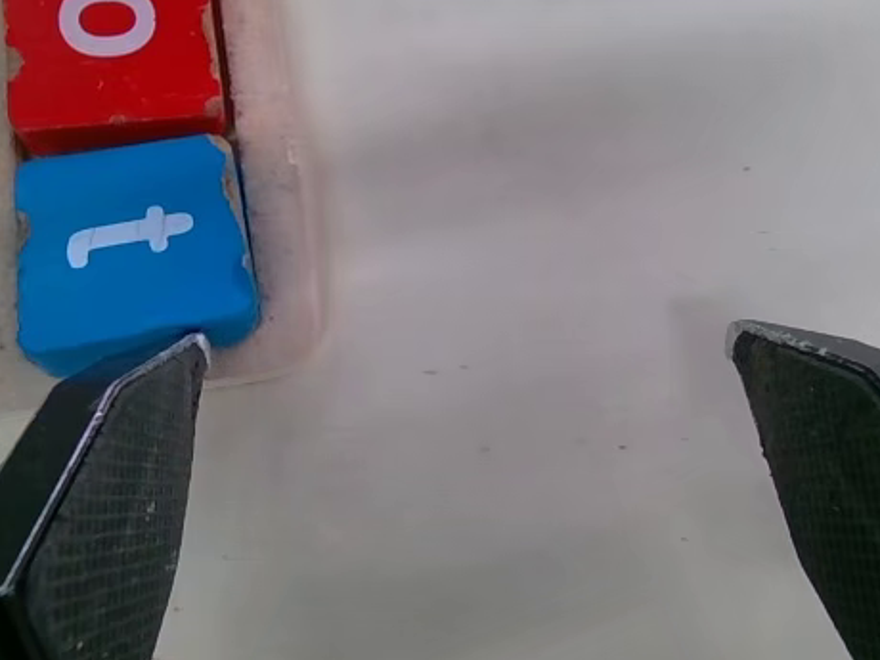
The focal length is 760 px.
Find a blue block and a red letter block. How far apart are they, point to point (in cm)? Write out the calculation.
Blue block: at (134, 261), depth ≈ 10.6 cm
Red letter block: at (110, 31), depth ≈ 11.7 cm
Offset across the image ≈ 3.8 cm
Depth offset = 11.7 - 10.6 = 1.1 cm
Straight-line distance = sqrt(offset across the image^2 + depth offset^2) = sqrt(3.8^2 + 1.1^2) = 4.0 cm
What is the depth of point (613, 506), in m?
0.107
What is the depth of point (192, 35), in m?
0.118
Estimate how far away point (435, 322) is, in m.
0.115
